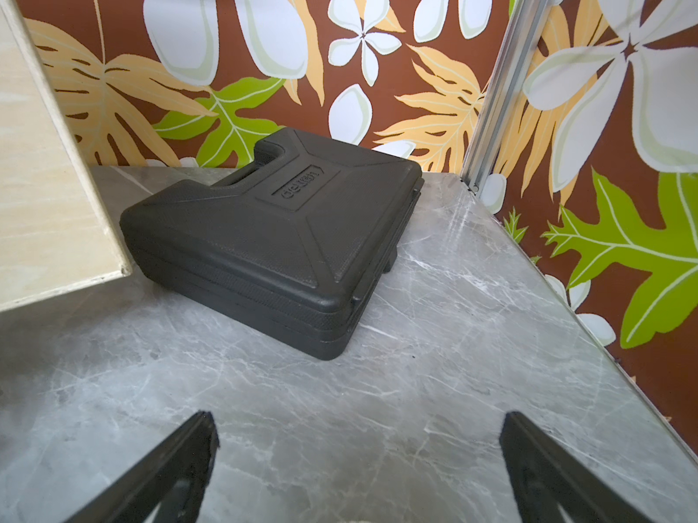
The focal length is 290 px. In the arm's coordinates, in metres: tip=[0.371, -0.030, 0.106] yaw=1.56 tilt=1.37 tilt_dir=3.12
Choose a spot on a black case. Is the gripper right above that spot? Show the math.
Black case: pixel (277, 234)
Going straight down, the gripper lands at: (342, 516)
Gap right in the picture: about -0.058 m
Gap up in the picture: about 0.135 m
Picture right, in the arm's axes = (cos(yaw), sin(yaw)) = (cos(1.56), sin(1.56)) = (0.011, 1.000)
Picture up, in the arm's axes = (-sin(yaw), cos(yaw)) = (-1.000, 0.011)
Move = gap right * picture right + gap up * picture up = -0.058 * (0.011, 1.000) + 0.135 * (-1.000, 0.011) = (-0.136, -0.057) m
New position = tip + move = (0.371, -0.030) + (-0.136, -0.057) = (0.235, -0.087) m
Distance to move = sqrt((-0.136)^2 + (-0.057)^2) = 0.147 m
Lined up (within 0.02 m)? 0.147 >= 0.02, so no
